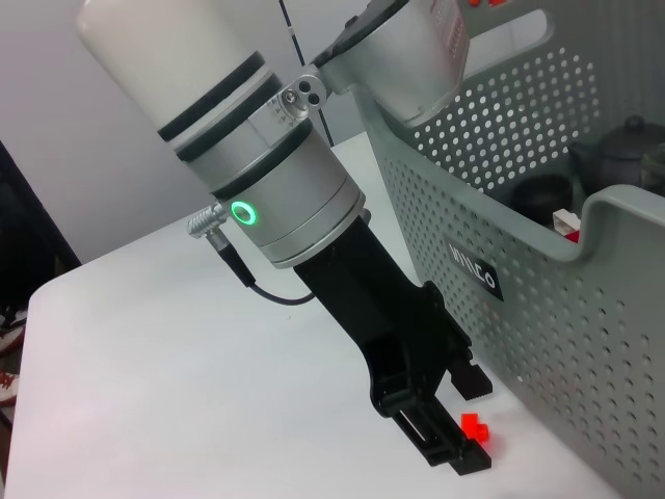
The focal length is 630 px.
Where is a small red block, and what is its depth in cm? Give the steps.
Location: (475, 427)
Edges: (463, 414), (486, 442)
Span in the image = sqrt((486 - 463)**2 + (442 - 414)**2) = 36 px
True span ~ 2.0 cm
Depth = focal length * true span / span in the image = 630 * 2.0 / 36 = 35.0 cm
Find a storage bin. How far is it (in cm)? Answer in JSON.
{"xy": [541, 313], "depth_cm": 28.4}
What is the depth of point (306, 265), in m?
0.289
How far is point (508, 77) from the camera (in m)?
0.491
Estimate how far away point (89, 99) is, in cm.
79.3
